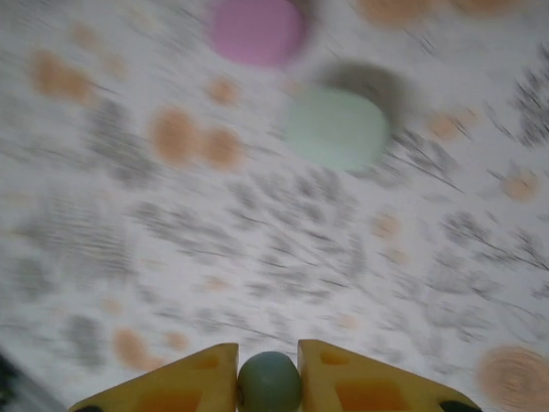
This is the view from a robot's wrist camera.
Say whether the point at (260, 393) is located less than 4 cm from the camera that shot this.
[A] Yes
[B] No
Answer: B
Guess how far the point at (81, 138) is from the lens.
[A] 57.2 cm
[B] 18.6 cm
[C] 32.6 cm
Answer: C
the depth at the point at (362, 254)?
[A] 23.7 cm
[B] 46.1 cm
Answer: A
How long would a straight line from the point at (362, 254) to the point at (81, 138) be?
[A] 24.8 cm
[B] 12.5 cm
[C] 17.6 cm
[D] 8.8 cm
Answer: A
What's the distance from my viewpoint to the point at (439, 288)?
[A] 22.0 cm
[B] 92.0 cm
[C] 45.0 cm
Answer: A
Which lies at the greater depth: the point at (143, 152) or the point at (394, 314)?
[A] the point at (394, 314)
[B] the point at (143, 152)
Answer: B
